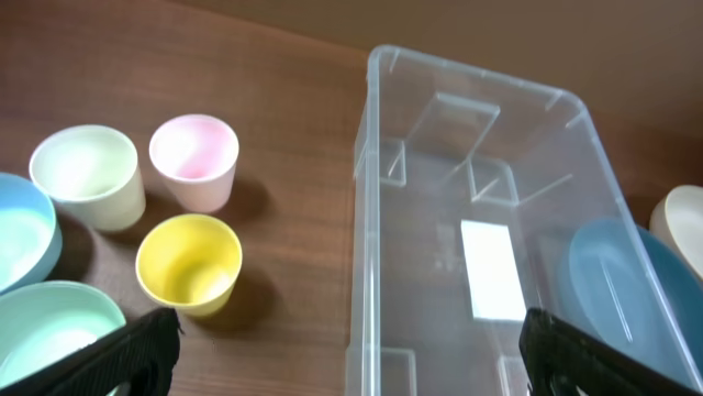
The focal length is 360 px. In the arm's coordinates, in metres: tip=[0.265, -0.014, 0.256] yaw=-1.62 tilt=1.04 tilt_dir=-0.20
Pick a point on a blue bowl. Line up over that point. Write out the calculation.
Blue bowl: at (30, 232)
Going straight down, the gripper lands at: (277, 392)
Offset right in the picture ~ -0.243 m
Offset up in the picture ~ 0.125 m
Picture right, in the arm's axes = (cos(yaw), sin(yaw)) = (cos(-1.62), sin(-1.62)) = (-0.049, -0.999)
Picture up, in the arm's axes = (-sin(yaw), cos(yaw)) = (0.999, -0.049)
Move = offset right * picture right + offset up * picture up = -0.243 * (-0.049, -0.999) + 0.125 * (0.999, -0.049) = (0.137, 0.237) m
New position = tip + move = (0.265, -0.014) + (0.137, 0.237) = (0.402, 0.223) m
Distance to move = sqrt(0.137**2 + 0.237**2) = 0.274 m
Already lined up (within 0.02 m)? 0.274 >= 0.02, so no
